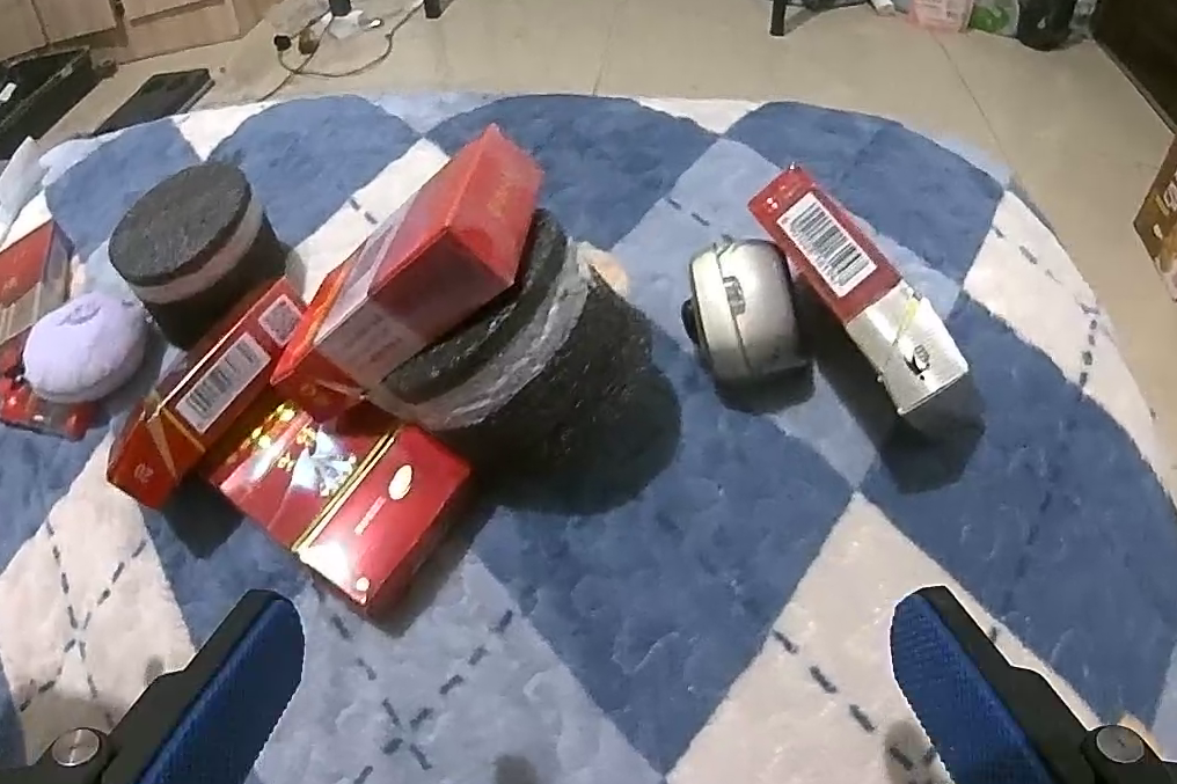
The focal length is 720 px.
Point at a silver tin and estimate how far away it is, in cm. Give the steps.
Pixel: (745, 310)
Edge pixels: (725, 241), (760, 385)
Span in pixels = sqrt((760 - 725)^2 + (385 - 241)^2) = 148 px
Actual span ≈ 5.1 cm
Distance = focal length * actual span / span in pixels = 720 * 5.1 / 148 = 24.8 cm
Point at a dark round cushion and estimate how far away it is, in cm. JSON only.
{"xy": [541, 338], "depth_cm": 19.8}
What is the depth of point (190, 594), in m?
0.233
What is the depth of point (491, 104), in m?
0.383
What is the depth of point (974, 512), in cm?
22.4
